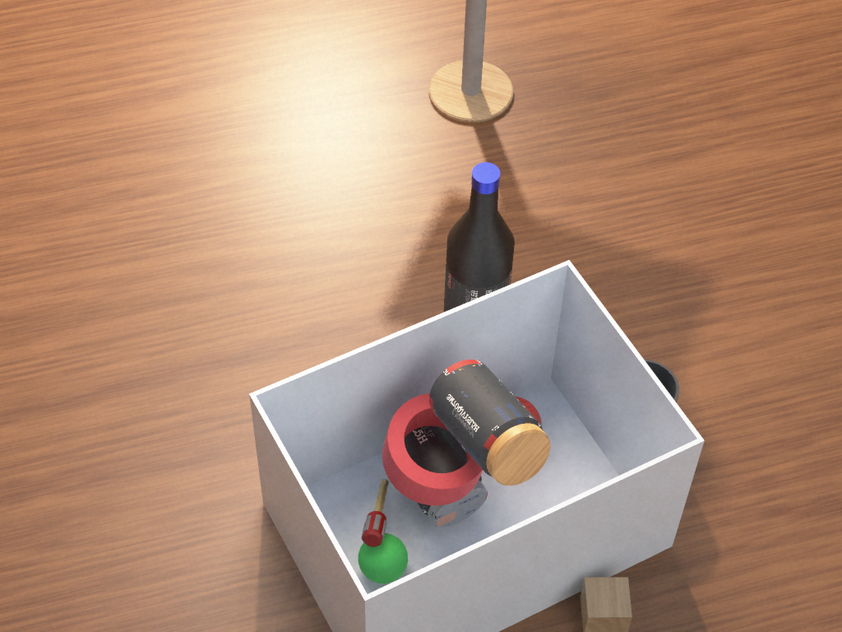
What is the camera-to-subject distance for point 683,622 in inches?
66.31

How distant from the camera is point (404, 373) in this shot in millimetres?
1695

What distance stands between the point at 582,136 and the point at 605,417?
0.50 m

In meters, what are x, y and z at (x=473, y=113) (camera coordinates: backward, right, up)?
(-2.120, 0.071, 0.274)

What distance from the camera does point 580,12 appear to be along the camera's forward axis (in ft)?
7.40

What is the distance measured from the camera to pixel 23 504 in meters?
1.76

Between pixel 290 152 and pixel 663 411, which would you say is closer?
pixel 663 411

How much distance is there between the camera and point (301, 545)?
164.3cm

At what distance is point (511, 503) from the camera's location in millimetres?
1765

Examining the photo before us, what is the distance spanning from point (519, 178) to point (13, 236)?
0.66m

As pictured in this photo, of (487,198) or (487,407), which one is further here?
(487,198)

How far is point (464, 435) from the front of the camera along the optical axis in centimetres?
158.5

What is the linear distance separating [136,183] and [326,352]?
14.62 inches

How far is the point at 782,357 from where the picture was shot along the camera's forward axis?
1896 mm

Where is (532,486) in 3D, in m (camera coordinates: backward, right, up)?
(-1.778, 0.127, -0.194)

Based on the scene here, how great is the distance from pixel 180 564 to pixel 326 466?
19.4cm

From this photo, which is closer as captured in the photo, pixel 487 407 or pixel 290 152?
pixel 487 407
